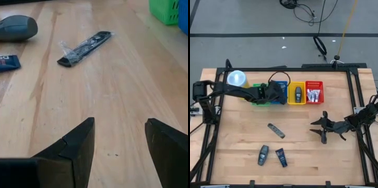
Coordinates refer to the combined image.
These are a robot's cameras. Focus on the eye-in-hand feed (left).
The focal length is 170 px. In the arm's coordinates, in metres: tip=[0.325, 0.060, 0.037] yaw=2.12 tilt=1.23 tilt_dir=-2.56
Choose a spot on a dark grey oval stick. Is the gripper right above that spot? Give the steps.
Dark grey oval stick: at (11, 27)
Going straight down, the gripper lands at: (122, 160)
Gap right in the picture ~ -0.169 m
Gap up in the picture ~ 0.223 m
Picture right, in the arm's axes = (cos(yaw), sin(yaw)) = (cos(2.12), sin(2.12)) = (-0.522, 0.853)
Picture up, in the arm's axes = (-sin(yaw), cos(yaw)) = (-0.853, -0.522)
Move = gap right * picture right + gap up * picture up = -0.169 * (-0.522, 0.853) + 0.223 * (-0.853, -0.522) = (-0.102, -0.261) m
Goal = tip + move = (0.325, 0.060) + (-0.102, -0.261) = (0.223, -0.201) m
Distance to move = sqrt((-0.102)**2 + (-0.261)**2) = 0.280 m
Lined up (within 0.02 m)? 0.280 >= 0.02, so no
